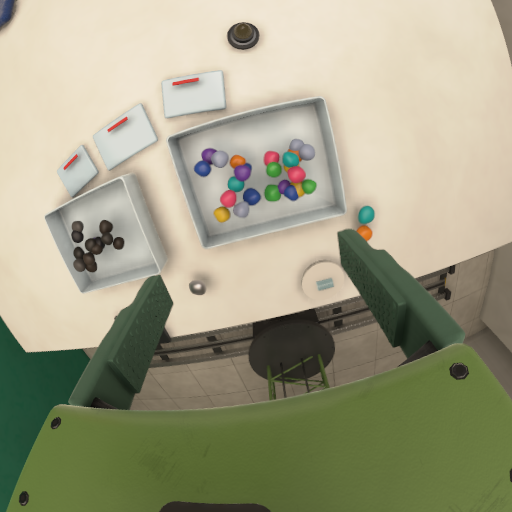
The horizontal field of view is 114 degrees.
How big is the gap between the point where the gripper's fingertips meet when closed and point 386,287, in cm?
8.0

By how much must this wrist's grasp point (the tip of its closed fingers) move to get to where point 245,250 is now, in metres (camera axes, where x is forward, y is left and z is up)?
(0.399, 0.019, 0.020)

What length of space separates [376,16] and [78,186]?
740mm

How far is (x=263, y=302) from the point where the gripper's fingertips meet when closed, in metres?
0.47

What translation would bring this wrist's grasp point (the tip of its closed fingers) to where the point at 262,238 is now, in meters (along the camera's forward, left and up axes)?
(0.389, -0.017, 0.045)

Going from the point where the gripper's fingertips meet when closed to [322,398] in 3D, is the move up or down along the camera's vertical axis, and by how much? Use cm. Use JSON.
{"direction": "down", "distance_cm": 1.8}

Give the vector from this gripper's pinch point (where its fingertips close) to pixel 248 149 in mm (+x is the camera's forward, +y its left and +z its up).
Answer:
(308, 11, 208)

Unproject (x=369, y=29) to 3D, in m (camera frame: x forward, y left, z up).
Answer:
(0.342, -0.231, 0.461)

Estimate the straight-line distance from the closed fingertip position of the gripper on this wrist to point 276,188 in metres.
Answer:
0.31

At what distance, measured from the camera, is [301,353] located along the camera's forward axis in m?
1.34

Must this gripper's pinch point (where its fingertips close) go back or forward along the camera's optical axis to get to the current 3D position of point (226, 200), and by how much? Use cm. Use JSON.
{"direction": "forward", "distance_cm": 26.3}

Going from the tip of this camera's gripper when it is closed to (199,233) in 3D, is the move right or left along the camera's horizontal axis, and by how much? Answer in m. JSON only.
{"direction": "left", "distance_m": 0.101}

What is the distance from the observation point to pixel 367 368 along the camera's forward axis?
181.8 centimetres

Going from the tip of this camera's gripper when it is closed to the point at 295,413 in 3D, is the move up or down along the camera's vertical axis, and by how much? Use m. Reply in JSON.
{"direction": "down", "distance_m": 0.020}

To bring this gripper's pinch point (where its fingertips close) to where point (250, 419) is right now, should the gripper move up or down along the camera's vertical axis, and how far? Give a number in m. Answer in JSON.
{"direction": "down", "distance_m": 0.022}

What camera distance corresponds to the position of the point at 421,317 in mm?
65

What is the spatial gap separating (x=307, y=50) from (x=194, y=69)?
21.7cm

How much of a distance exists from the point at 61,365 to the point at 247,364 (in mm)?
1420

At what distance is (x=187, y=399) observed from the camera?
6.334 feet

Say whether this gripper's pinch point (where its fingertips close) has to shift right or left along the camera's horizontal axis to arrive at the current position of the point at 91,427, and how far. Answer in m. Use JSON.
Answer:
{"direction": "left", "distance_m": 0.035}
